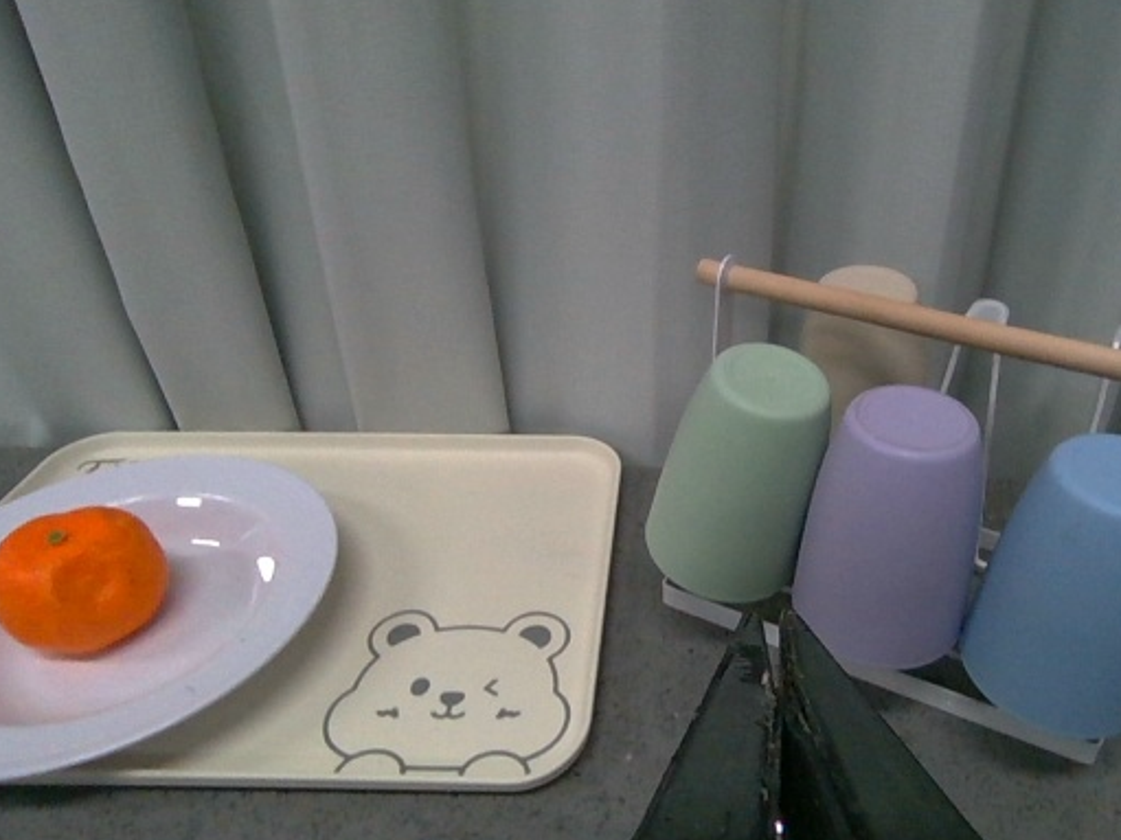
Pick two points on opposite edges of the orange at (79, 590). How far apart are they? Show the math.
Actual size ~ 7.4 cm
Endpoints: (63, 511), (93, 653)
Apparent size = sqrt((93 - 63)**2 + (653 - 511)**2) = 145 px
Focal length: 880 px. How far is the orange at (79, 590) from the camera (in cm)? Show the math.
Distance from the camera = focal length * actual size / apparent size = 880 * 7.4 / 145 = 44.9 cm
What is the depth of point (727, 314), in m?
0.464
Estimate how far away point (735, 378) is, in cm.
37.6
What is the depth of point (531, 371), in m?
0.589
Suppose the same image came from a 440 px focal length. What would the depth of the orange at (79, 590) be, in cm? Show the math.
Distance from the camera = focal length * actual size / apparent size = 440 * 7.4 / 145 = 22.5 cm
